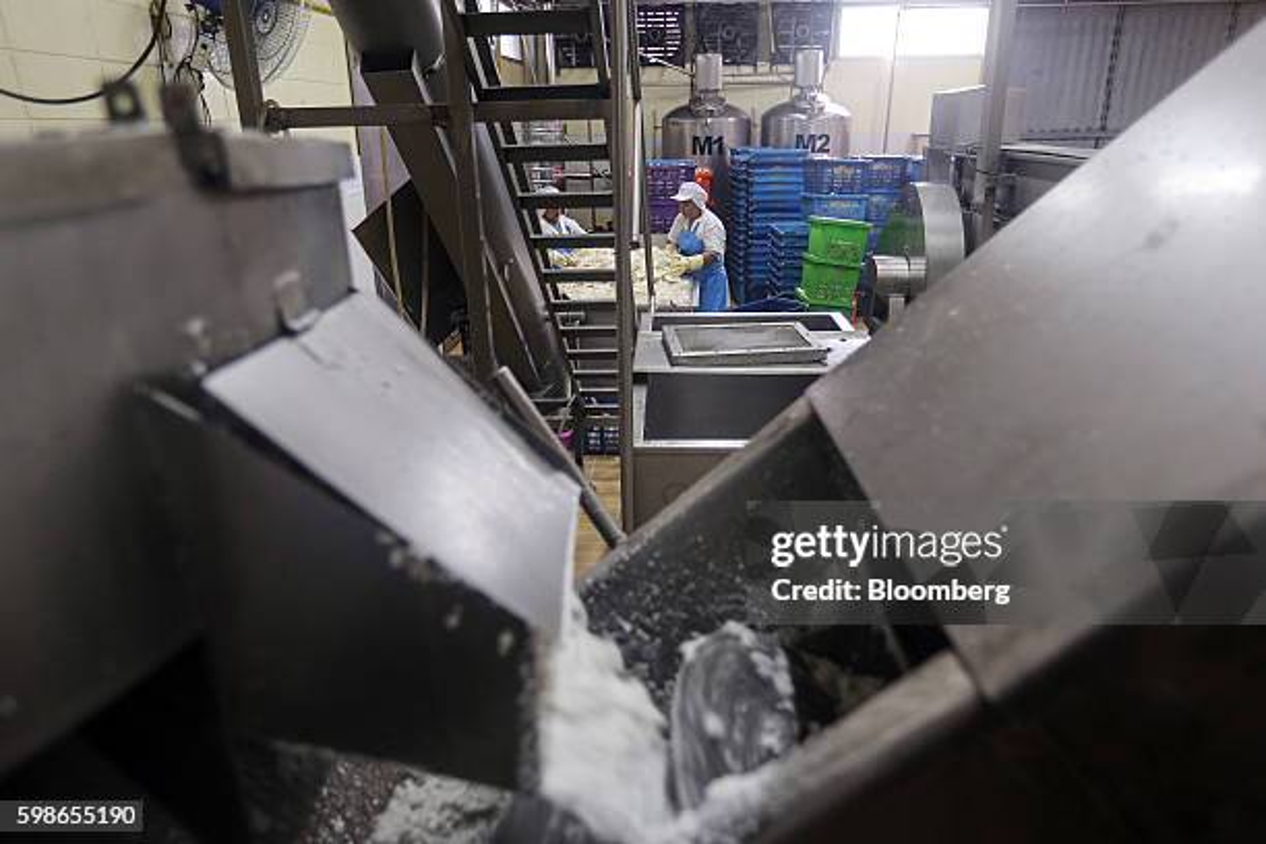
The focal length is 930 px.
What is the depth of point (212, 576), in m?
2.126
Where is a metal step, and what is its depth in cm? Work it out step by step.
Position in the image: (540, 108)
Opposite edges: (474, 110), (609, 108)
Size in pixels = √((609 - 474)² + (110 - 108)²) = 135 px
Real size ≈ 70.2 cm
Distance = focal length · real size / size in pixels = 930 · 70.2 / 135 = 483.6 cm
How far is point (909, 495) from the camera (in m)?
2.377
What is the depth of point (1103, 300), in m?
2.418
